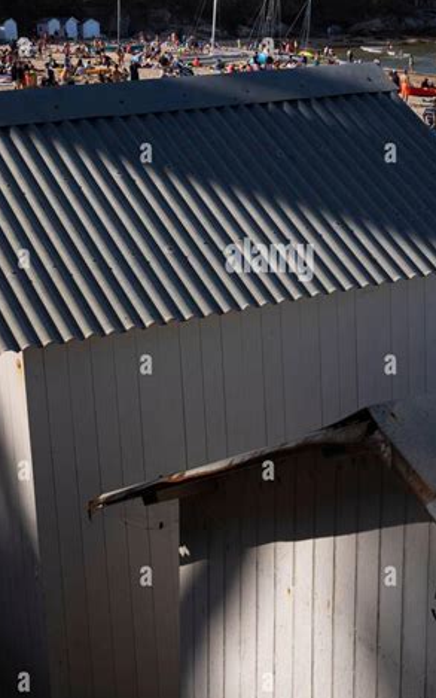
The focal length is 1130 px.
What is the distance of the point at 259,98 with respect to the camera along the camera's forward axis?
8193 mm

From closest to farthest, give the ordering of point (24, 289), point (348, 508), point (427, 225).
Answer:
point (348, 508)
point (24, 289)
point (427, 225)

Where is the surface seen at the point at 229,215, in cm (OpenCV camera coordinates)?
(8, -87, 727)

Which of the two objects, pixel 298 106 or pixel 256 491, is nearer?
pixel 256 491

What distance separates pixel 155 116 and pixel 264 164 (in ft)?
2.76

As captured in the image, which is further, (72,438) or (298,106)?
(298,106)

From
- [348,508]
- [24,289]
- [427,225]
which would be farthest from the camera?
[427,225]

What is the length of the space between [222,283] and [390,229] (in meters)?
1.42

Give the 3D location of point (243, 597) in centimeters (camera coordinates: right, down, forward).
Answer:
(12, 115, 531)

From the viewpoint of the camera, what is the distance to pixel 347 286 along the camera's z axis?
23.0 ft

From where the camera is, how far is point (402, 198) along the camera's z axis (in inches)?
307

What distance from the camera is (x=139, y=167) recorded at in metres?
7.43

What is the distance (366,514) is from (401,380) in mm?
3400

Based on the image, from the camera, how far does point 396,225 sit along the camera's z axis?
7.58 meters

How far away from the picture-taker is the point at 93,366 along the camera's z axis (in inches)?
257

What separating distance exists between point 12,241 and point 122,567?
207 cm

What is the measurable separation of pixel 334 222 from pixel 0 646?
348 centimetres

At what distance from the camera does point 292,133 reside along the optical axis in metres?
8.06

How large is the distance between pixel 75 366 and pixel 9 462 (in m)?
0.70

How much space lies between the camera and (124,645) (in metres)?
7.05

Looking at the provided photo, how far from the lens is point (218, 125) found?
7937mm

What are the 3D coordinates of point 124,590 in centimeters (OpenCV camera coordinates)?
(-57, 146, 697)
